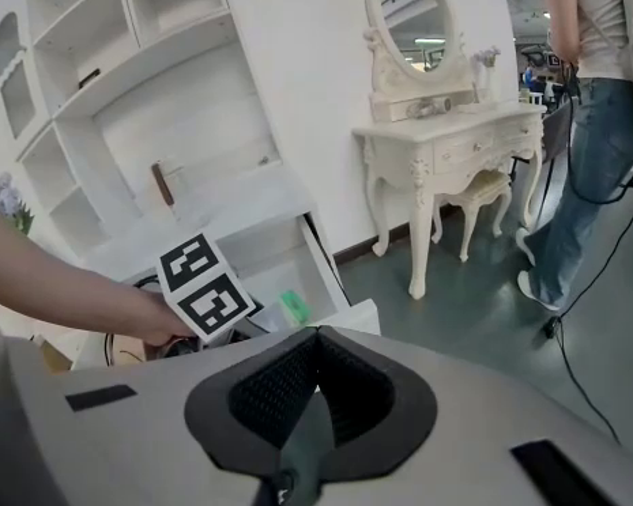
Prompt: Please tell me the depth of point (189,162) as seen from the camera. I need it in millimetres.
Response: Around 727 millimetres

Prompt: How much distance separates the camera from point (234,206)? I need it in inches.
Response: Around 17.9 inches

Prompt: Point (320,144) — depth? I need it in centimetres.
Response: Around 83.4 centimetres

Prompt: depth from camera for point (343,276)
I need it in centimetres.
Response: Around 117.8 centimetres

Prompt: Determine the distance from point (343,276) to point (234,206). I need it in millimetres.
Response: Around 838 millimetres

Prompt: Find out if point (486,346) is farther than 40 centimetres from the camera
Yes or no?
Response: Yes

